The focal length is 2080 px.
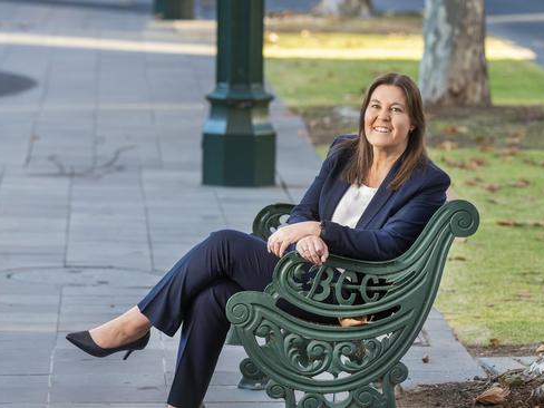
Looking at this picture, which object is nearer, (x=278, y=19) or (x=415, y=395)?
(x=415, y=395)

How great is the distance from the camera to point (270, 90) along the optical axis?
83.1 feet

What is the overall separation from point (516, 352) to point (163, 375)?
5.54 feet

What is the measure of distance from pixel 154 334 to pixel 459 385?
189 centimetres

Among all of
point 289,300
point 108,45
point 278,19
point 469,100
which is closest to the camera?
point 289,300

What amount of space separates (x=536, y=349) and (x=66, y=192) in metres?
6.67

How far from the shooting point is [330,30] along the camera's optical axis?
3782 cm

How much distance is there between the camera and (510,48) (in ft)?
110

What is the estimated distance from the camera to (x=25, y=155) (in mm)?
17800

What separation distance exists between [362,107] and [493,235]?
593 cm

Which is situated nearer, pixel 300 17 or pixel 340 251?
pixel 340 251

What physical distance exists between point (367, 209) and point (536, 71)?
2101 cm

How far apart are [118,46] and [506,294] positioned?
22.1 meters

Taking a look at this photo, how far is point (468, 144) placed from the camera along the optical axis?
65.2 feet

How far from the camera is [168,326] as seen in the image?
7.73m

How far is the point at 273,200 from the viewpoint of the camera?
15.3 metres

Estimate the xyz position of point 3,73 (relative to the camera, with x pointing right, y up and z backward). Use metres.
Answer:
(-3.46, 1.69, -26.95)

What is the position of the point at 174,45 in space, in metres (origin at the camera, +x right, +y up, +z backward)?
(-1.57, 2.56, -33.61)

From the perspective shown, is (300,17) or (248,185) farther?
(300,17)

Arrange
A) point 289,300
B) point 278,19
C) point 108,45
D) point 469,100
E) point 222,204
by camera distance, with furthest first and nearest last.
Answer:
point 278,19 > point 108,45 > point 469,100 > point 222,204 > point 289,300

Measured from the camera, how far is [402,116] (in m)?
7.82

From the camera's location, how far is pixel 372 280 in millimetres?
7549

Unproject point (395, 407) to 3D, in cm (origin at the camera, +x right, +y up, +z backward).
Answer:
(44, -73, -743)
